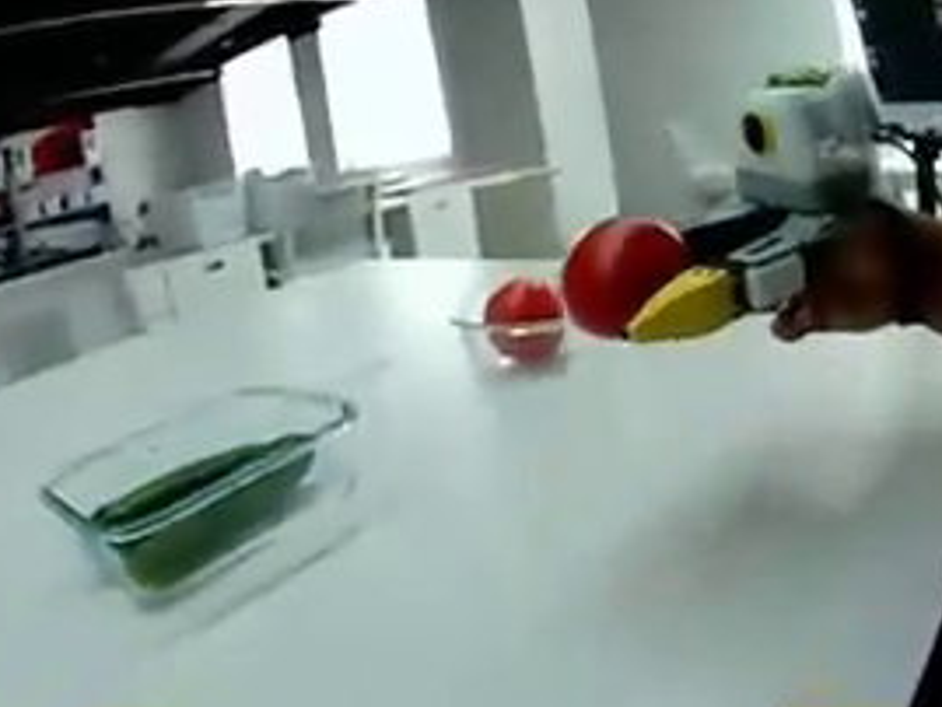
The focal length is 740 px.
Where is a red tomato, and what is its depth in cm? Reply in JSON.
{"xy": [621, 264], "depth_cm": 35.4}
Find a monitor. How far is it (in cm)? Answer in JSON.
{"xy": [933, 22], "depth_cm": 83.7}
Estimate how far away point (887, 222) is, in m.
0.380
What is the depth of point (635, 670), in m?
0.280
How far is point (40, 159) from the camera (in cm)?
532.1
